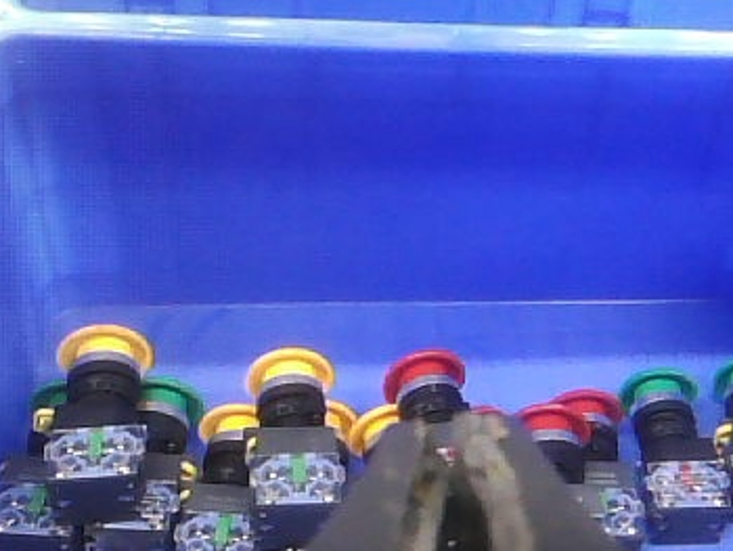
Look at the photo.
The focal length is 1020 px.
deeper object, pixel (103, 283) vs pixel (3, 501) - Pixel (103, 283).
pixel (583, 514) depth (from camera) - 97 mm.
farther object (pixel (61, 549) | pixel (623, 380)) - Pixel (623, 380).
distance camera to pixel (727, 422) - 477 mm.
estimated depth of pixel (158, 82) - 469 mm.
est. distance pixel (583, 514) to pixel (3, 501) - 370 mm.
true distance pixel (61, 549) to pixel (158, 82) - 202 mm.
